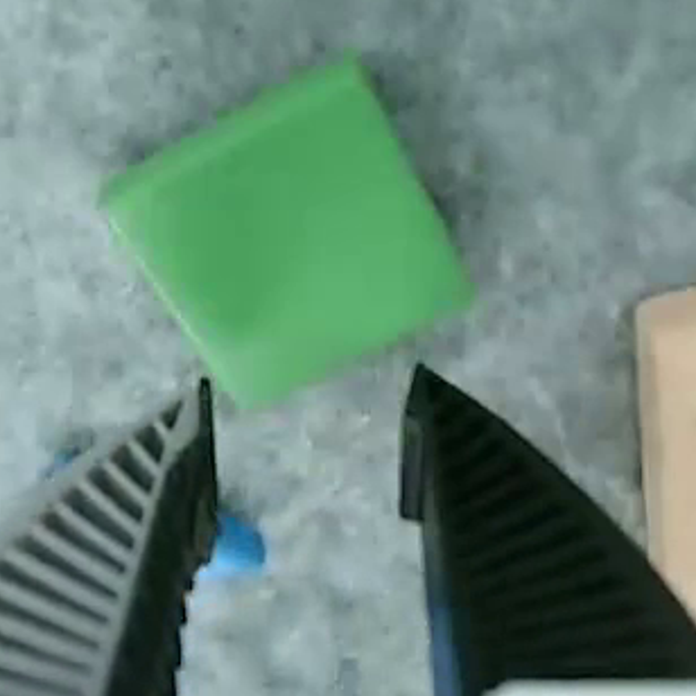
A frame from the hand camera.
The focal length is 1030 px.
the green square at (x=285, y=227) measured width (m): 0.04
